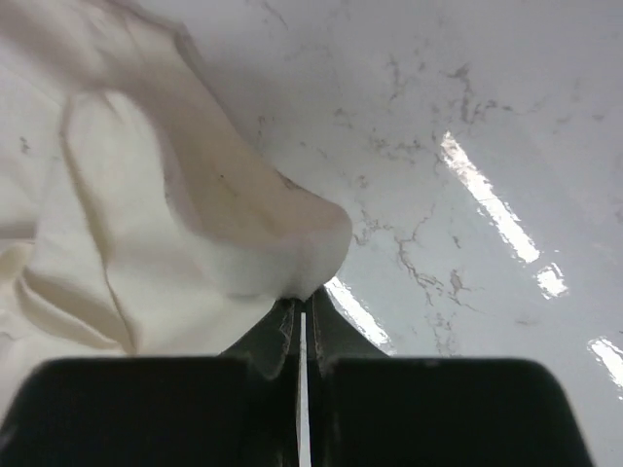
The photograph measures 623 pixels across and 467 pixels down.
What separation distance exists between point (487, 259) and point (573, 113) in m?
0.073

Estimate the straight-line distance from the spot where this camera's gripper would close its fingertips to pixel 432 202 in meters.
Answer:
0.079

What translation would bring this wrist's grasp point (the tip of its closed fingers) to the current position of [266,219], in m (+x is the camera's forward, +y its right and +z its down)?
(0.033, -0.019, -0.028)

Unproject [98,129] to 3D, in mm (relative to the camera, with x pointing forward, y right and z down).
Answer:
(200, -112, -55)

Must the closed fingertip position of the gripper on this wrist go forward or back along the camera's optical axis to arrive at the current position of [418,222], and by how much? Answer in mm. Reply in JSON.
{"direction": "forward", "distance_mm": 39}

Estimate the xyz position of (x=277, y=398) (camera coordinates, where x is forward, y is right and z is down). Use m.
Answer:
(0.046, -0.004, 0.020)

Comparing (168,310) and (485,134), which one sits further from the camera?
(168,310)

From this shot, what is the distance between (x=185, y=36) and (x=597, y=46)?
180 millimetres

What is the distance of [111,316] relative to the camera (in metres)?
0.232

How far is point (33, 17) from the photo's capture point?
200mm

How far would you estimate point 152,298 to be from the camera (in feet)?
0.715

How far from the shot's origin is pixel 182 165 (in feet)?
0.624

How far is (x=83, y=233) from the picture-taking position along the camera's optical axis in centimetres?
21.7

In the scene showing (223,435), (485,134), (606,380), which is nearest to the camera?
(223,435)

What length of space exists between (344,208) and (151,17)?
0.135 m

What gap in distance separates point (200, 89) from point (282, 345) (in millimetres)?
154

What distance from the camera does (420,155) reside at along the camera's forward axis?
0.178 m

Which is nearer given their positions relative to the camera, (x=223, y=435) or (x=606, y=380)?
(x=223, y=435)

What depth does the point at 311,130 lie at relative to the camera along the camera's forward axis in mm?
186

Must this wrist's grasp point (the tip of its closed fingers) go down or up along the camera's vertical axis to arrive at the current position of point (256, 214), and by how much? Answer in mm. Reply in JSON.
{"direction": "up", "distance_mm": 30}

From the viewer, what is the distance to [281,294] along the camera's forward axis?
133 mm

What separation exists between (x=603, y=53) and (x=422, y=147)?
0.076m

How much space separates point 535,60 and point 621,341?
139mm

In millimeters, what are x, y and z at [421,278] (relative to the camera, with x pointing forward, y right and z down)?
(197, 58, 23)

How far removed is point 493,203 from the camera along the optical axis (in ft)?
0.580

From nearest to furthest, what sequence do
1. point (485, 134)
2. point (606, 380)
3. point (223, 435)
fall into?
point (223, 435) → point (485, 134) → point (606, 380)

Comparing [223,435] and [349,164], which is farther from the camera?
[349,164]
